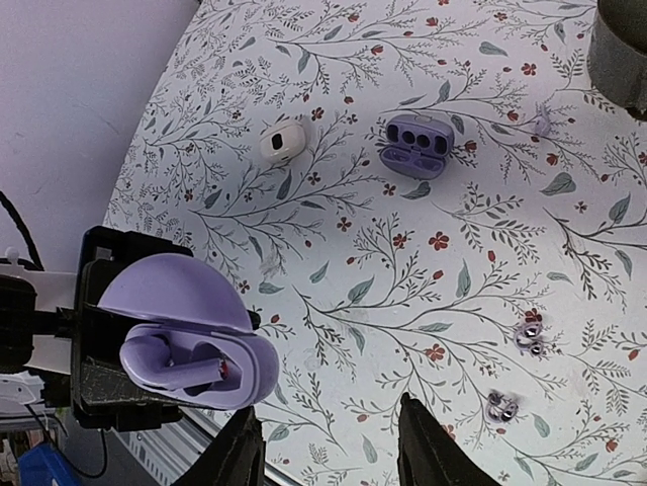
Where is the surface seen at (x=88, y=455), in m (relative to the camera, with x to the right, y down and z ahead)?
(-0.467, 0.422, 0.476)

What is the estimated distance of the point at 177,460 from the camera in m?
0.38

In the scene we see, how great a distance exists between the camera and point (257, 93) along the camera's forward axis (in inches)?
16.69

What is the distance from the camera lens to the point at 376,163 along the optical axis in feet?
1.08

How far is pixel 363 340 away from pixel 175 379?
23.9 cm

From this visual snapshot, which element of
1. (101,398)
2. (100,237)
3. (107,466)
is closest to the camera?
(101,398)

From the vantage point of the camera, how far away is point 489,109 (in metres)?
0.29

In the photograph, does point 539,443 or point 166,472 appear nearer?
point 539,443

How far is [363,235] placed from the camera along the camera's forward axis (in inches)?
12.66

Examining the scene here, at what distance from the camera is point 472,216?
0.917 feet

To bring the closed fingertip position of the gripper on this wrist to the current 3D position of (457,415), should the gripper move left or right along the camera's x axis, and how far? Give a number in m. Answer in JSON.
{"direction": "right", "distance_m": 0.111}

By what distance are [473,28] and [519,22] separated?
5.4cm

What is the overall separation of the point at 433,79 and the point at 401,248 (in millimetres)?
179

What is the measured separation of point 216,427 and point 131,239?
0.30 meters

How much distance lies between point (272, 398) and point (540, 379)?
25.8cm

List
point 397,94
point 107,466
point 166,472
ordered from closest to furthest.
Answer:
point 397,94 < point 166,472 < point 107,466

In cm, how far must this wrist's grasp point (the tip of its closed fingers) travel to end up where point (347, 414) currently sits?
23.0

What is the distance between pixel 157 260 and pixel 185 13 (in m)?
0.79

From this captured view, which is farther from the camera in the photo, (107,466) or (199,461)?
(107,466)

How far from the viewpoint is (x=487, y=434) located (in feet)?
0.78

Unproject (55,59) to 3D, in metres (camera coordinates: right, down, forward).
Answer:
(-0.481, -0.323, 0.423)

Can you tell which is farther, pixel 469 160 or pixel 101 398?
pixel 469 160

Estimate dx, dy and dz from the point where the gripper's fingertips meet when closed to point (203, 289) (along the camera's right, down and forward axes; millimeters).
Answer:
(-31, -41, -13)

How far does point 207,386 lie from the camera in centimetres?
8.5

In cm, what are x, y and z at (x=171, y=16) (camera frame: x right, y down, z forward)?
(-33.4, -48.6, 58.8)

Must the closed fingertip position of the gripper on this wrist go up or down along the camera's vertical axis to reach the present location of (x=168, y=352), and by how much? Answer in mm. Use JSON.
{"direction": "up", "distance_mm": 21}

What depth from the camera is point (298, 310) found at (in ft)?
1.11
